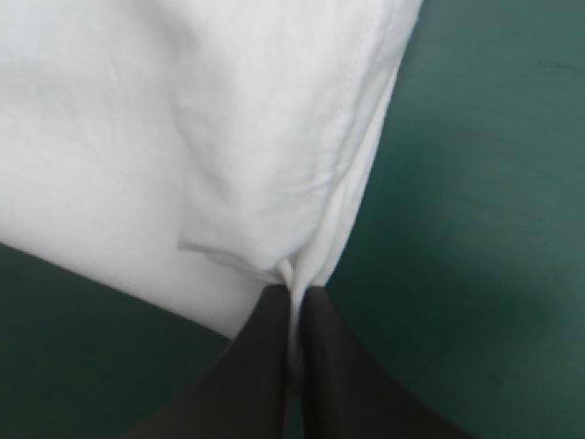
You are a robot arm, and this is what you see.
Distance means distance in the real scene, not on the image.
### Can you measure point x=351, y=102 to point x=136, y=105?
6.3cm.

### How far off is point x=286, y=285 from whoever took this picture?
12.1cm.

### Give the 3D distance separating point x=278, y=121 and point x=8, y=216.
9.0cm.

